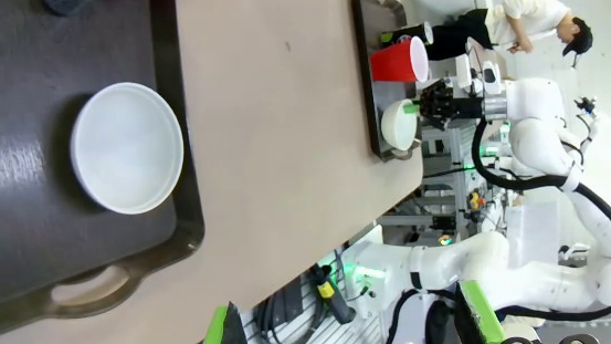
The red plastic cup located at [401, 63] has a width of 7.9 cm.
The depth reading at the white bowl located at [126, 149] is 36.1 cm.
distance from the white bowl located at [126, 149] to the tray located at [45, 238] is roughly 11.8 cm
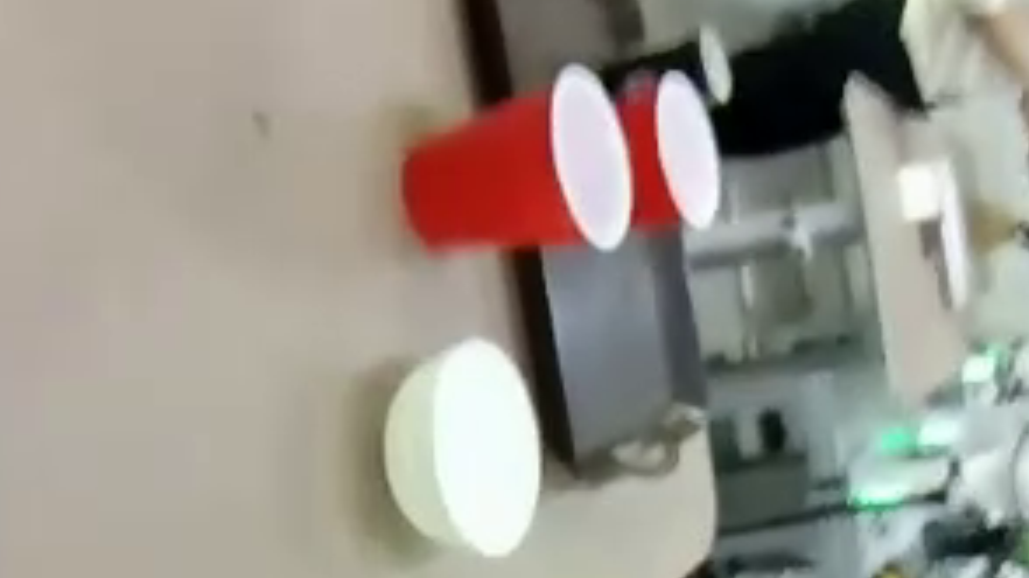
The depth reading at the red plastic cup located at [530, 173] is 69.1 cm.
